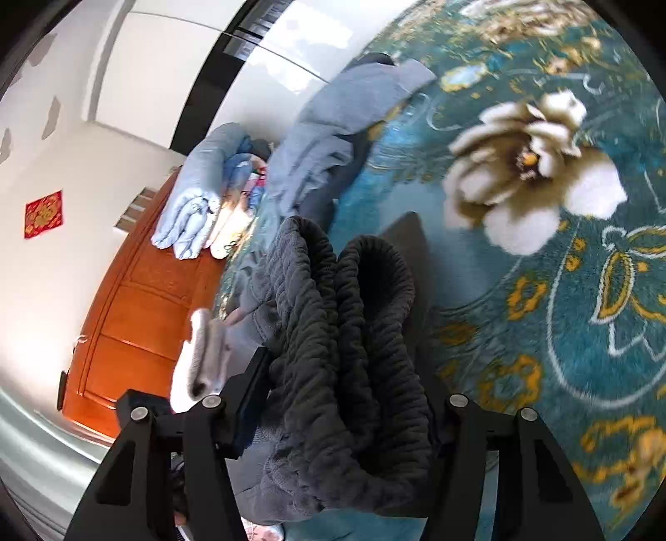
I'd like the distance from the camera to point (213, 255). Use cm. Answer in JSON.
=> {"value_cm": 123.3}
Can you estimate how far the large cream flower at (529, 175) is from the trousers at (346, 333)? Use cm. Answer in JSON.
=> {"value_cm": 16.2}
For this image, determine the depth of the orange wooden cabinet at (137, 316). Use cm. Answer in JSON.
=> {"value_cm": 87.6}
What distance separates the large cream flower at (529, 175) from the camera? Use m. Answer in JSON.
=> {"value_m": 0.124}
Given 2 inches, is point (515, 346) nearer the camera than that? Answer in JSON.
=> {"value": false}
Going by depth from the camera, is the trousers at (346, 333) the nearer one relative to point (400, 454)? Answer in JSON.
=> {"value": false}
